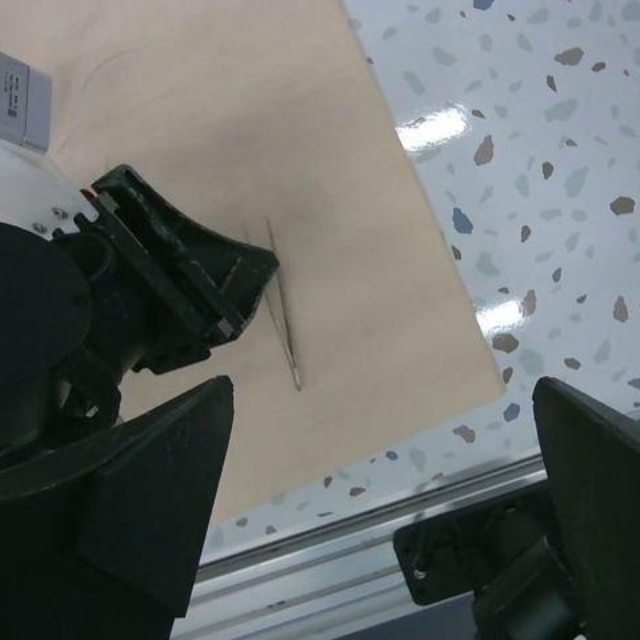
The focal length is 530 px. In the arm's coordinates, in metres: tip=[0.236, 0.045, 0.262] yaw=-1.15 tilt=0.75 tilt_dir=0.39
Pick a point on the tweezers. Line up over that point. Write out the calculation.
Tweezers: pixel (284, 320)
Where the gripper would land: (377, 309)
Error right in the image ≈ -0.069 m
Error up in the image ≈ -0.008 m
Image right, in the arm's axes = (cos(yaw), sin(yaw)) = (cos(-1.15), sin(-1.15)) = (0.408, -0.913)
Image up, in the arm's axes = (-sin(yaw), cos(yaw)) = (0.913, 0.408)
Move = error right × image right + error up × image up = -0.069 × (0.408, -0.913) + (-0.008) × (0.913, 0.408) = (-0.035, 0.060) m
New position = tip + move = (0.236, 0.045) + (-0.035, 0.060) = (0.201, 0.105) m
Distance to move = √((-0.035)² + 0.060²) = 0.069 m
Already lined up (within 0.02 m)? 0.069 ≥ 0.02, so no
